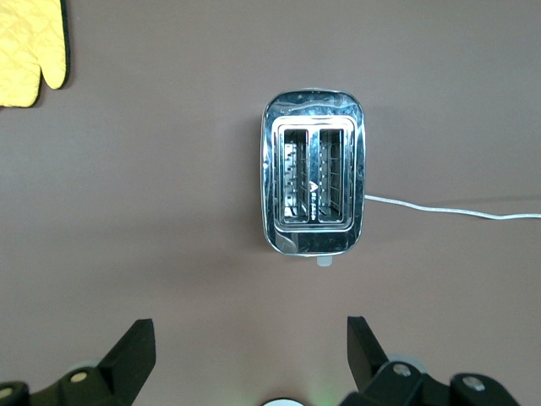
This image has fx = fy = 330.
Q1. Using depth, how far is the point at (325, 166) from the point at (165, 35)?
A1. Approx. 40.6 cm

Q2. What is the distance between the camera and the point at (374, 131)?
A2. Approx. 65.7 cm

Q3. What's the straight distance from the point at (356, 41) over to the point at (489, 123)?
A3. Approx. 31.7 cm

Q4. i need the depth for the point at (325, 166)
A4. Approx. 53.3 cm

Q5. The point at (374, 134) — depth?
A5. Approx. 65.7 cm

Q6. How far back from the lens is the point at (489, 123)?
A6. Approx. 65.8 cm

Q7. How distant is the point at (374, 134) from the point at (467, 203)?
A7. Approx. 24.6 cm

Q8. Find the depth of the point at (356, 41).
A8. Approx. 63.4 cm

